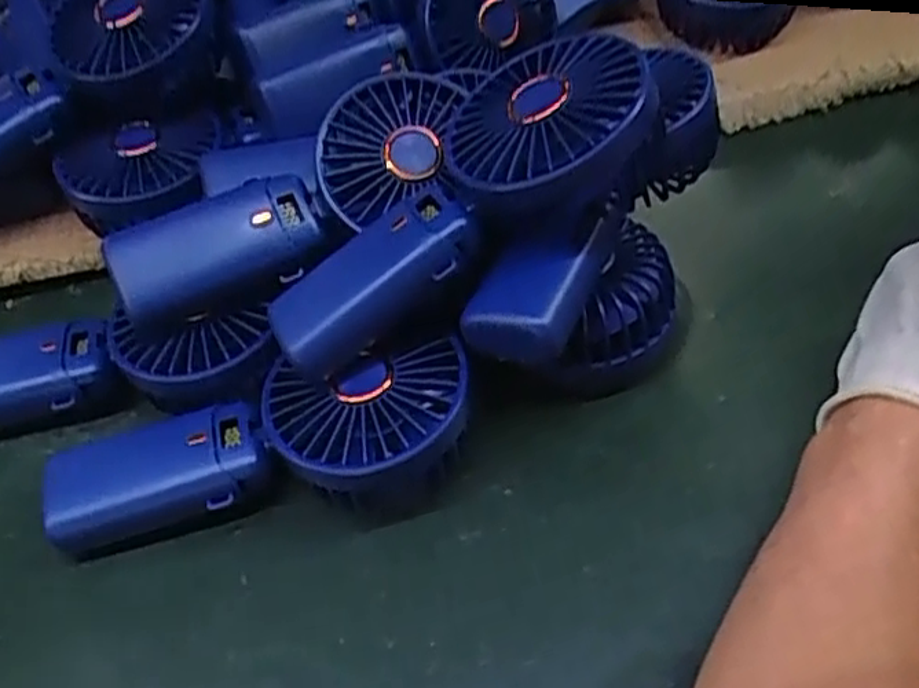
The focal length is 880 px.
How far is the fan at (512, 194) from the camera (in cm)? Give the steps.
Edges: (631, 42), (310, 380)
Actual size ≈ 19.2 cm
Size in the image = √((631 - 310)² + (380 - 42)²) = 466 px
Depth = focal length × actual size / size in the image = 880 × 19.2 / 466 = 36.3 cm
